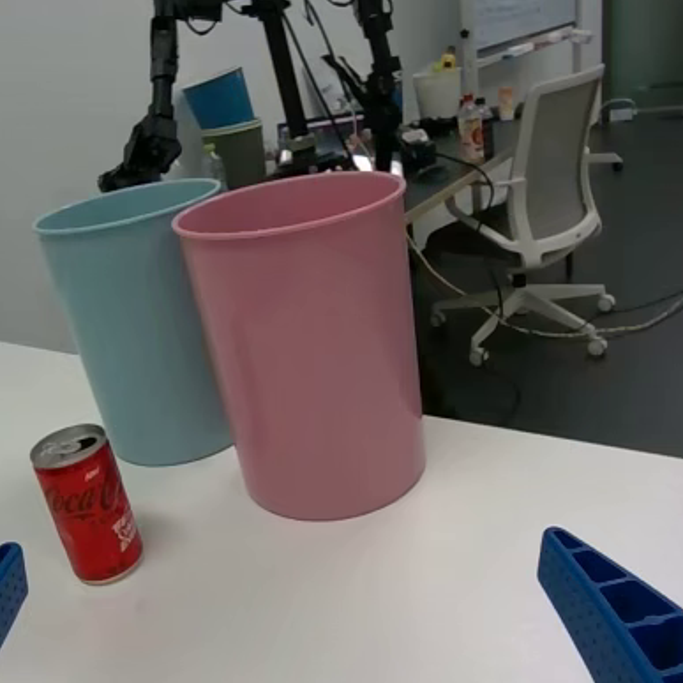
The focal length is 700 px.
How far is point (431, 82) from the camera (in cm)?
283.1
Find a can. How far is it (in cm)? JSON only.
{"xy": [82, 482], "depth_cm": 45.4}
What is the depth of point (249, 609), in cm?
44.1
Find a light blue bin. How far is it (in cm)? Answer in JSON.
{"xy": [122, 281], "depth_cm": 54.3}
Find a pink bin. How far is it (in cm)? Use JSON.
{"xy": [307, 316], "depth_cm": 43.7}
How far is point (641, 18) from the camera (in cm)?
605.2
